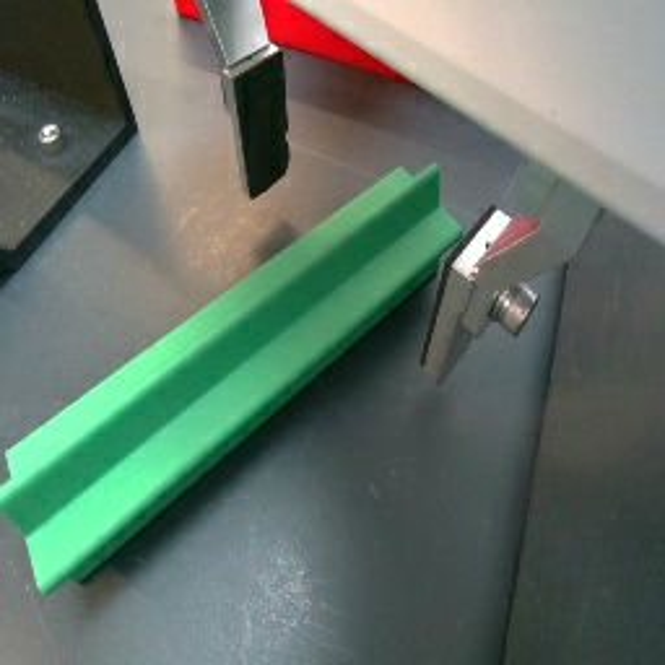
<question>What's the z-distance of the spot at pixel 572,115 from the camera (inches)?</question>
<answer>2.4</answer>
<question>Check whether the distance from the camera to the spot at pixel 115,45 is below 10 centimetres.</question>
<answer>No.</answer>
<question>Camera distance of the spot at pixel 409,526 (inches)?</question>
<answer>4.9</answer>
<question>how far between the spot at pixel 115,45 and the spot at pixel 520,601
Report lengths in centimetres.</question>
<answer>29.1</answer>
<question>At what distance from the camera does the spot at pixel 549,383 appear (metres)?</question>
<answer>0.136</answer>
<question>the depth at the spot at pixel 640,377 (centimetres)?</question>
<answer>11.3</answer>
